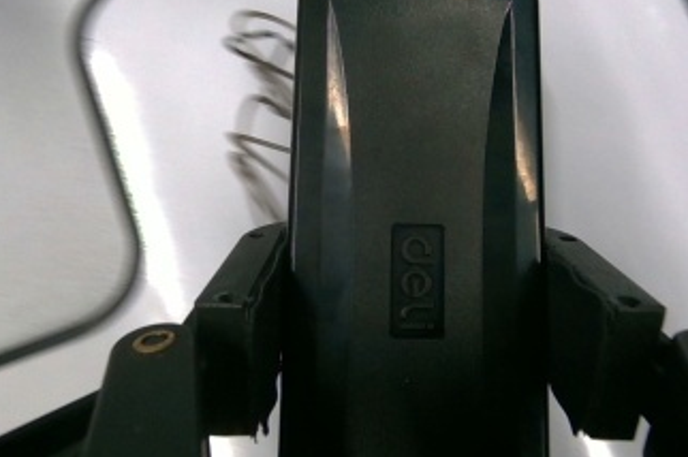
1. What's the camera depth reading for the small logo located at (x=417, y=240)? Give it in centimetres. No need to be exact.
8 centimeters
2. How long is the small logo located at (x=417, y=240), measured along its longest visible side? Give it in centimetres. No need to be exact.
2 centimeters
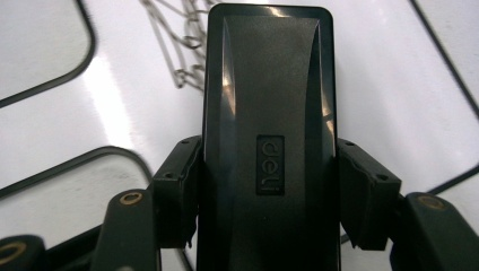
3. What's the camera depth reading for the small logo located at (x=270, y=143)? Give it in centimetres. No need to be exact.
8 centimeters
